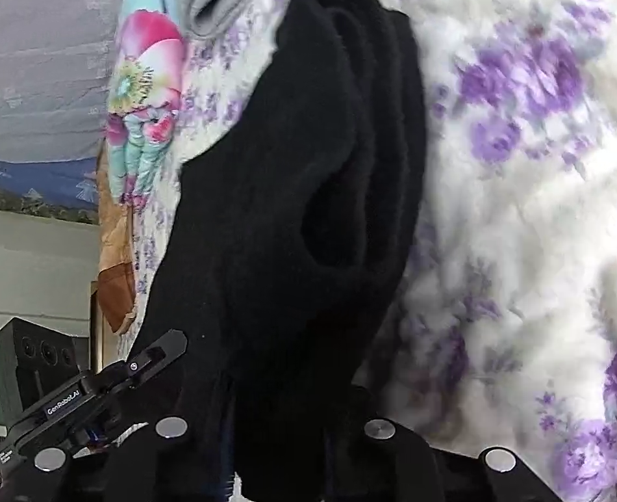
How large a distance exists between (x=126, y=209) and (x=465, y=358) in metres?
0.945

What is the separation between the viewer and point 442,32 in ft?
0.400

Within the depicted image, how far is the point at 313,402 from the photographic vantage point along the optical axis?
3.72 inches

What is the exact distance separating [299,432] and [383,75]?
106 mm

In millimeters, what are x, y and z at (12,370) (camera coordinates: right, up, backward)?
(-207, -85, -216)

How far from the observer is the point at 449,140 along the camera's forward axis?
0.119m

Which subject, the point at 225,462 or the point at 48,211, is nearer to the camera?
the point at 225,462

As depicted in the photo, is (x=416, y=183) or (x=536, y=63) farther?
(x=416, y=183)

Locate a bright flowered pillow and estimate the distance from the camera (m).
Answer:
[144, 82], 0.490 m

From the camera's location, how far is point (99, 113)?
3.444ft

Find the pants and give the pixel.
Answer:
[326,173]

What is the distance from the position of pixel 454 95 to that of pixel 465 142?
0.017 meters

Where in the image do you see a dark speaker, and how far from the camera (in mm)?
(40, 361), 249 mm

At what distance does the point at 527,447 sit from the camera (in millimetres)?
83

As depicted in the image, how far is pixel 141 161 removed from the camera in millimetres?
661

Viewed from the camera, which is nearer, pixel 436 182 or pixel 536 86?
pixel 536 86

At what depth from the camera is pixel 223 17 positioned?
351 mm

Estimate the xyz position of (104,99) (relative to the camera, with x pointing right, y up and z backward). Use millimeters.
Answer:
(-589, 445, -1000)

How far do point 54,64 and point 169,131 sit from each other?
23.76 inches

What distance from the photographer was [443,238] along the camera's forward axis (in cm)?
11.9
